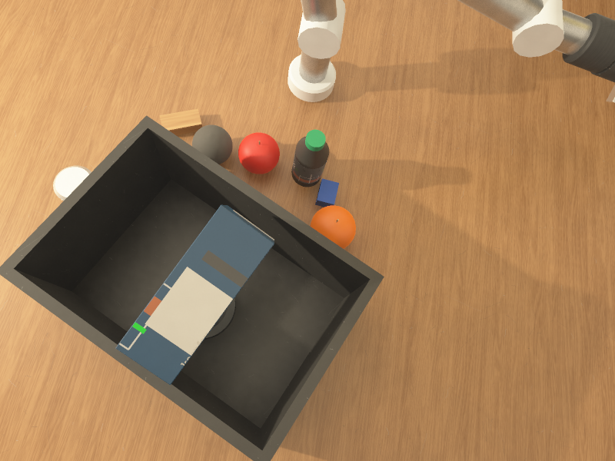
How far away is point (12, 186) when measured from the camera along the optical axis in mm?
695

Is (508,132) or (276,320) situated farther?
(508,132)

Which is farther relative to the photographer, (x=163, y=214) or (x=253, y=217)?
(x=163, y=214)

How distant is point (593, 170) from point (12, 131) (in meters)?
1.061

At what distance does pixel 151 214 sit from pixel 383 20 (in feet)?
1.994

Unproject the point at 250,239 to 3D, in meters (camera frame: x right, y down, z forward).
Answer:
(-0.063, 0.010, 0.477)

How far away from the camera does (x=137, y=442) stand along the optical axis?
1.995 ft

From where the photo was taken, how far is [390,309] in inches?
27.84

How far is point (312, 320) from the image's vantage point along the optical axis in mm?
684

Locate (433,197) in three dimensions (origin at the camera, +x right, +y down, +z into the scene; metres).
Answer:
(0.230, -0.059, 0.777)

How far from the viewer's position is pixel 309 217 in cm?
73.8

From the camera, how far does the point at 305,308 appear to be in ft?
2.258

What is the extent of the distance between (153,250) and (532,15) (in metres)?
0.665

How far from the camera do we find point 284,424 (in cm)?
48.1

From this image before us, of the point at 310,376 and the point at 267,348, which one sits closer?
the point at 310,376

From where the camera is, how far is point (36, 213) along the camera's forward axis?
0.686 meters

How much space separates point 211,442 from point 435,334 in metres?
0.383
